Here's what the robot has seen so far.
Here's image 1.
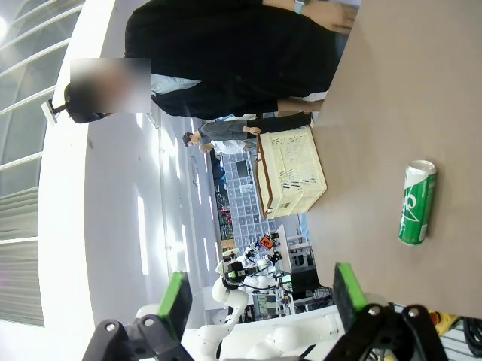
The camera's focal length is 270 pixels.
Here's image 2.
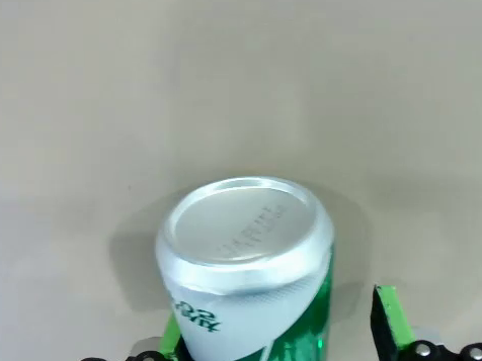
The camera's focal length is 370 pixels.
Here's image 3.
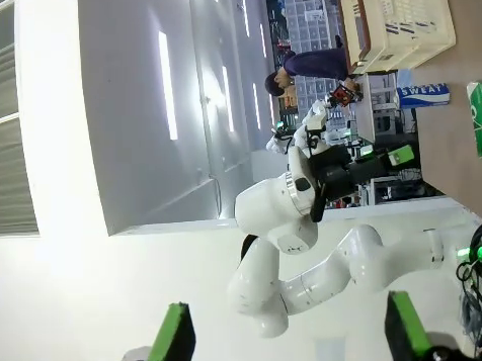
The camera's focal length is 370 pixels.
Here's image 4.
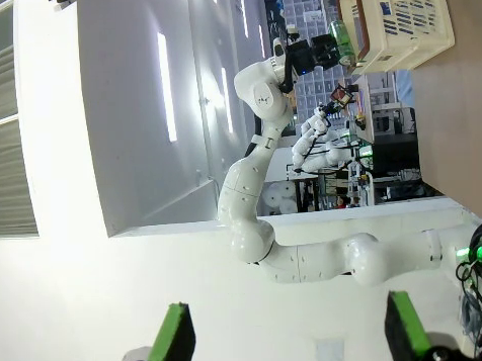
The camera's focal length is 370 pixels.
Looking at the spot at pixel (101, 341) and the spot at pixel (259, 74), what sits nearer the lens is the spot at pixel (259, 74).
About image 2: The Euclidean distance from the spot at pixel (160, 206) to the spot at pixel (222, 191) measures 0.05 m.
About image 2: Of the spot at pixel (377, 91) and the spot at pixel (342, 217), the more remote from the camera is the spot at pixel (342, 217).
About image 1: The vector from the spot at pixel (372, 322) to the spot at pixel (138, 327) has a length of 0.09 m.
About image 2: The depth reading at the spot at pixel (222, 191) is 0.11 m.
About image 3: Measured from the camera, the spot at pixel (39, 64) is 2.17 m away.
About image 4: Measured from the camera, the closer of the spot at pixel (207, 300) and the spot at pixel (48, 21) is the spot at pixel (207, 300).
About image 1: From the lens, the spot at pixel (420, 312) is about 0.08 m away.
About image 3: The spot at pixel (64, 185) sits 2.04 m from the camera.
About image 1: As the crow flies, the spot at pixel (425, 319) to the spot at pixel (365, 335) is 0.03 m.
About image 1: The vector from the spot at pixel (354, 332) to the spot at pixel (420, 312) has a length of 0.03 m.
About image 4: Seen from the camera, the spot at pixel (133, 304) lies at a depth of 1.77 m.
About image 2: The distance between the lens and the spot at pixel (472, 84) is 0.13 m.
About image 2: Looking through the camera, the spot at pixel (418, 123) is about 0.13 m away.
